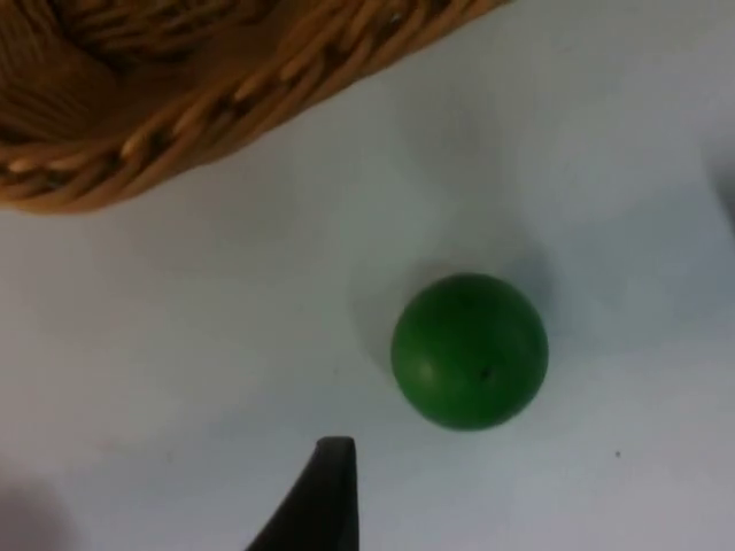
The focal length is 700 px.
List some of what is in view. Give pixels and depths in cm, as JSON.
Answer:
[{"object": "ball", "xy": [469, 350], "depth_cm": 18.2}]

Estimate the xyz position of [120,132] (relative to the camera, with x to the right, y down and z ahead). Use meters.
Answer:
(-0.057, -0.035, 0.159)

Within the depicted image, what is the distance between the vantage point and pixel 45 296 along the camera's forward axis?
0.21 meters

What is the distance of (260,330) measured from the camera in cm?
21.8

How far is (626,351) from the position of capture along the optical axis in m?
0.23

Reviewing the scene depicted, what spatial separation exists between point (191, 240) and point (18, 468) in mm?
86

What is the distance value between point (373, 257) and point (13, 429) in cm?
12.1

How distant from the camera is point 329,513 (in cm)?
8.4

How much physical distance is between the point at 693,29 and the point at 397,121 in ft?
0.32

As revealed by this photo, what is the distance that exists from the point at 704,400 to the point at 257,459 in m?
0.14

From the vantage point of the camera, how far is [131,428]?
0.22m

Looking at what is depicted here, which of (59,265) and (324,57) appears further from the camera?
(59,265)

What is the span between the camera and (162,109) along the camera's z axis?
0.16 metres

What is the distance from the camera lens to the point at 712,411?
0.750 ft

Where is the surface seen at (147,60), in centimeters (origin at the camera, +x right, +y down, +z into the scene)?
(-6.3, -6.4, 19.9)

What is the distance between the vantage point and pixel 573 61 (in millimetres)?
222

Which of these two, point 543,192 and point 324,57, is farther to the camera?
point 543,192

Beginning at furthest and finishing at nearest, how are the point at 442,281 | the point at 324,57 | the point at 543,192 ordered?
the point at 543,192 > the point at 442,281 > the point at 324,57
